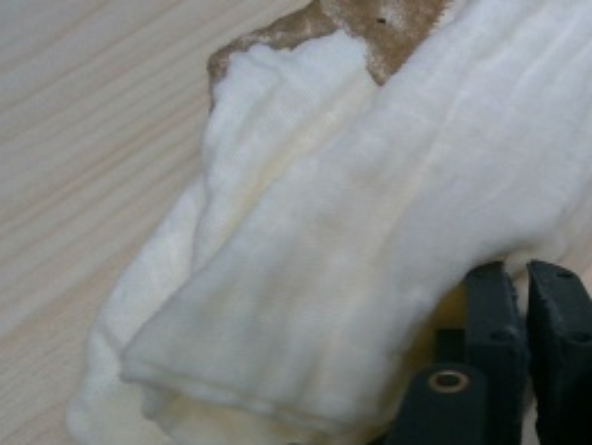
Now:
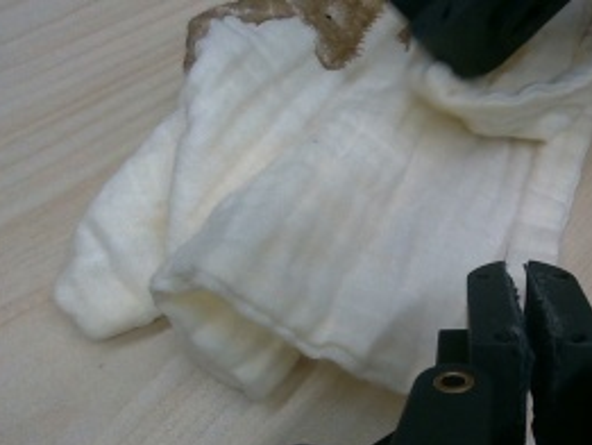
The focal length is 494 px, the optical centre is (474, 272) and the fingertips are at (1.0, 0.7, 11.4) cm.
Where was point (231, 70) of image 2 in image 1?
[254, 120]
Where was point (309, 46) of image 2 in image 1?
[358, 63]
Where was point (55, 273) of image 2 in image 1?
[70, 390]
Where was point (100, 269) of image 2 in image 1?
[116, 387]
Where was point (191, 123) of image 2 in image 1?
[210, 197]
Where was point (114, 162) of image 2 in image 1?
[137, 237]
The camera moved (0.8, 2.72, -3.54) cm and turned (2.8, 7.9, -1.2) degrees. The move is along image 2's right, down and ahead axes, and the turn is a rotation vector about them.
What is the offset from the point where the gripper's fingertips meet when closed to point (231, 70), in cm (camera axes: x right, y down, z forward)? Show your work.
Match in image 1: (254, 120)
Lens distortion: small
Without the rotation = (254, 120) rotated by (-2.8, -7.9, 1.2) degrees = (174, 130)
Parallax in y = 130 - 70 = 60 px
Pixels from centre = 130 - 272 = -142 px
Depth = (focal length · move down - pixels from centre · move ahead) / parallax = (494 · 2.72 - (-142) · (-3.54)) / 60 = (1343.68 - 502.68) / 60 = 841 / 60 = 14.0 cm
Right of the camera = (x - centre x) · depth / focal length = (231 - 474) · 14.0 / 494 = -6.9 cm
Down from the camera = (y - centre y) · depth / focal length = (70 - 272) · 14.0 / 494 = -5.7 cm
From the fingertips = (right, down, depth) - fingertips = (-6.9, -5.7, 14.0) - (1.0, 0.7, 11.4) = (-7.9, -6.4, 2.6) cm
Between the fingers? no
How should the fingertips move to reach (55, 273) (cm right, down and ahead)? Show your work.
Match in image 1: (70, 390)
Lens distortion: small
Without the rotation = (70, 390) rotated by (-2.8, -7.9, 1.2) degrees = (-69, 424)
Parallax in y = 424 - 273 = 151 px
Pixels from centre = 424 - 272 = 152 px
Depth = (focal length · move down - pixels from centre · move ahead) / parallax = (494 · 2.72 - 152 · (-3.54)) / 151 = (1343.68 - (-538.08)) / 151 = 1881.76 / 151 = 12.5 cm
Right of the camera = (x - centre x) · depth / focal length = (55 - 474) · 12.5 / 494 = -10.6 cm
Down from the camera = (y - centre y) · depth / focal length = (273 - 272) · 12.5 / 494 = 0.0 cm
From the fingertips = (right, down, depth) - fingertips = (-10.6, 0.0, 12.5) - (1.0, 0.7, 11.4) = (-11.6, -0.7, 1.1) cm
Between the fingers? no
